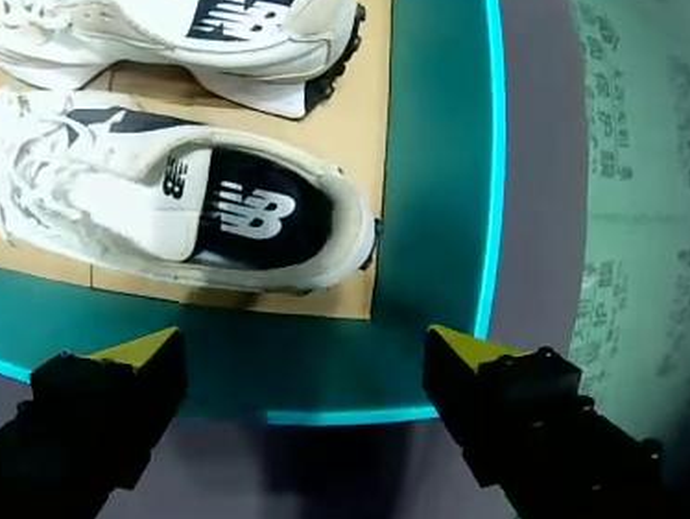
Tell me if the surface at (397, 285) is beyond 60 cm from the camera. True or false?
False
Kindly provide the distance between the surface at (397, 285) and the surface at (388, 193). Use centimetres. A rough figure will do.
7 cm
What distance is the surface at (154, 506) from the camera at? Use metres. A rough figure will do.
0.29 m
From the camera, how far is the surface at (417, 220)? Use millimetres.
226 mm
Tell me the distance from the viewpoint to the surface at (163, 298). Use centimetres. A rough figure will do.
25 cm
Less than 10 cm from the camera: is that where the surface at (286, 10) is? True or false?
False
